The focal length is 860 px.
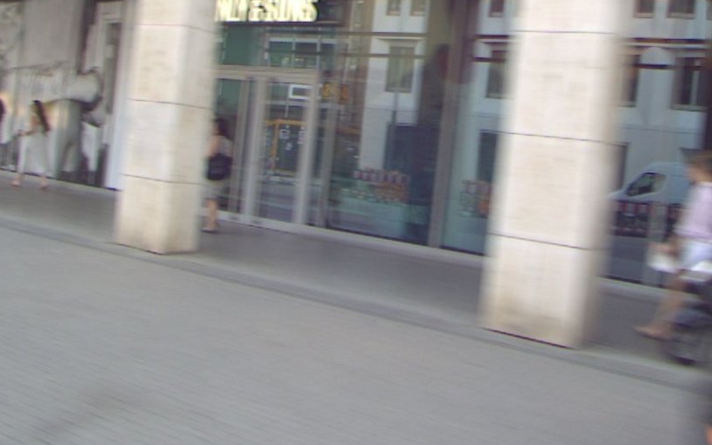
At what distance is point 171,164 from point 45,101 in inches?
321

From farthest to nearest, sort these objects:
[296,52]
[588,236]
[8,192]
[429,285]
[296,52]
[8,192]
[429,285]
[588,236]

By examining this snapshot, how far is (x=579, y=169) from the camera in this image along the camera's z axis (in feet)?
22.8

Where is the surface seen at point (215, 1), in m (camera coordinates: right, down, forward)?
(-1.62, -2.48, 10.03)

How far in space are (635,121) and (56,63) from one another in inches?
849

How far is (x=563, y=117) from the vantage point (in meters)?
7.04

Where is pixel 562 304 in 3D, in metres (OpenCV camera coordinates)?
(1.73, 0.65, 7.03)

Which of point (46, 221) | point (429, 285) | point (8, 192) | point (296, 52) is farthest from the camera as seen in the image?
point (296, 52)

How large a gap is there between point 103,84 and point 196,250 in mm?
6766

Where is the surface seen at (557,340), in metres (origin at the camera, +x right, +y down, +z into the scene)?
(1.69, 0.94, 7.06)

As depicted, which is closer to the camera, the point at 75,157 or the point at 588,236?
the point at 588,236

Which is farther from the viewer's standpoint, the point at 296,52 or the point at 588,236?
the point at 296,52

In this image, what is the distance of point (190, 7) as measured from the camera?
9790 millimetres

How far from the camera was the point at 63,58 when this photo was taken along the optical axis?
16620 mm

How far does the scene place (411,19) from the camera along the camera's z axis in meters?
37.3

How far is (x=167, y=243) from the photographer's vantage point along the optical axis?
995cm

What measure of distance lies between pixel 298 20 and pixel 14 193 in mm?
6248

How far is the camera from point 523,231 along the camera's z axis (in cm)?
727

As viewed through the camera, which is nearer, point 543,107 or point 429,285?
point 543,107

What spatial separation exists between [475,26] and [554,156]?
8.30 m

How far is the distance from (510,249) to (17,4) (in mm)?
13644

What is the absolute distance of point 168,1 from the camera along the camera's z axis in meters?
9.94

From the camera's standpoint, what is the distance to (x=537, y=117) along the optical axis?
7184mm
